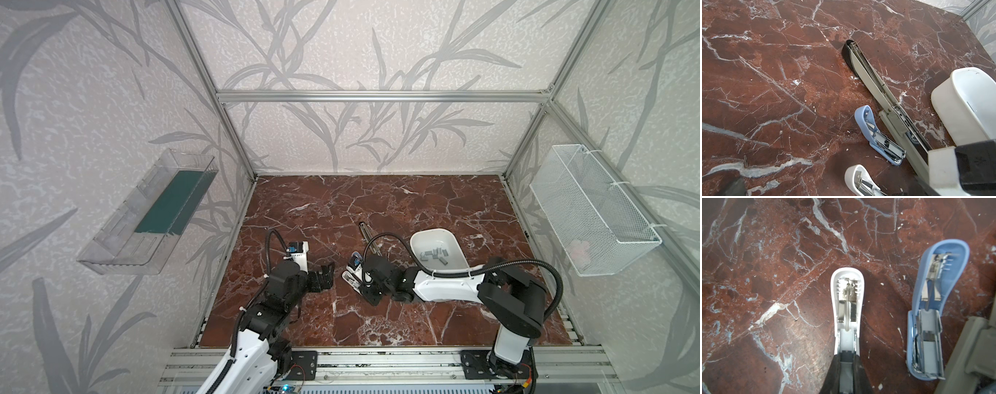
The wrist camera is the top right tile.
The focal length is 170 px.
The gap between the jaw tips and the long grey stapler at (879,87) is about 22.6 cm.
